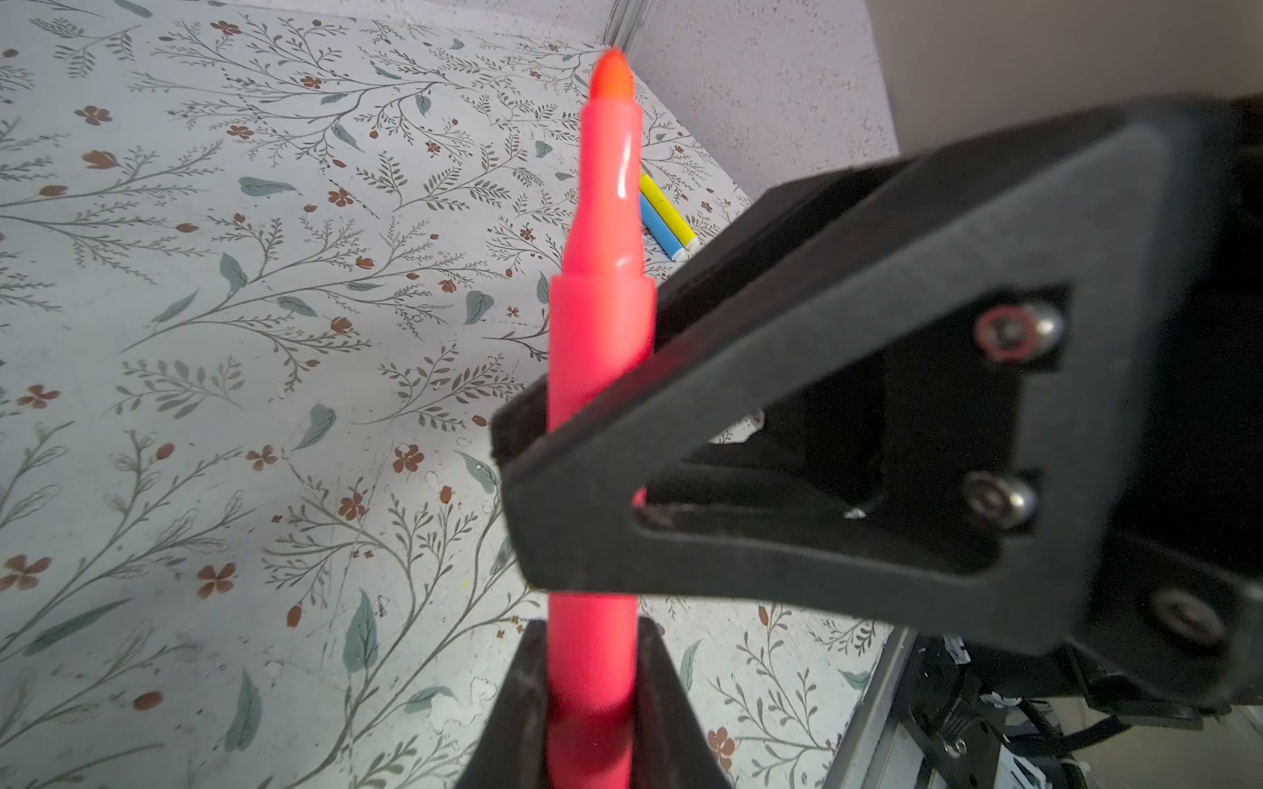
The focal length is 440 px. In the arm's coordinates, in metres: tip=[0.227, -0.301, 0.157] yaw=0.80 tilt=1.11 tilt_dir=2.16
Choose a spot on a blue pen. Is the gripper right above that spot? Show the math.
Blue pen: pixel (664, 237)
Where the gripper would land: (590, 645)
Offset right in the picture ≈ 0.141 m
Offset up in the picture ≈ 0.366 m
Picture right, in the arm's axes = (cos(yaw), sin(yaw)) = (cos(0.80), sin(0.80)) = (0.697, 0.717)
Picture up, in the arm's axes = (-sin(yaw), cos(yaw)) = (-0.717, 0.697)
Move = offset right × picture right + offset up × picture up = 0.141 × (0.697, 0.717) + 0.366 × (-0.717, 0.697) = (-0.164, 0.356) m
Goal = tip + move = (0.227, -0.301) + (-0.164, 0.356) = (0.063, 0.055) m
Distance to move = √((-0.164)² + 0.356²) = 0.392 m
Lined up (within 0.02 m)? 0.392 ≥ 0.02, so no
